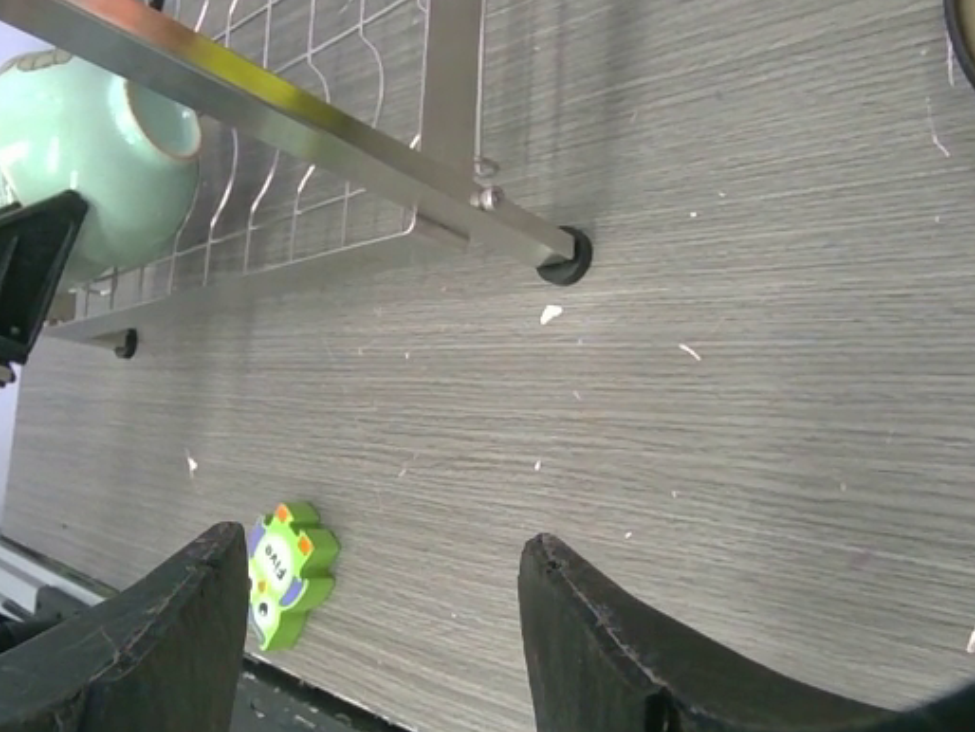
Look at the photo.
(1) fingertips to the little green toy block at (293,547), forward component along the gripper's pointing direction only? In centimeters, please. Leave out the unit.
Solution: 14.7
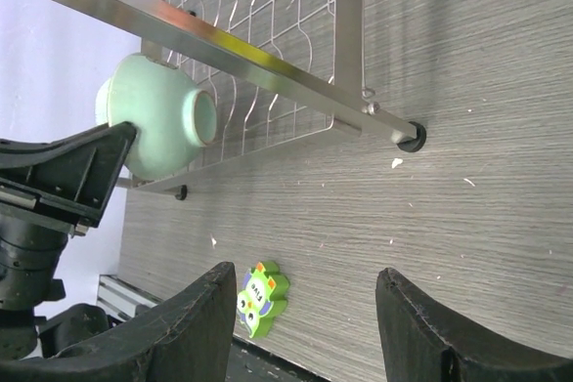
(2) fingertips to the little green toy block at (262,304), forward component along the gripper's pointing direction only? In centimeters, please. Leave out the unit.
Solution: 12.5
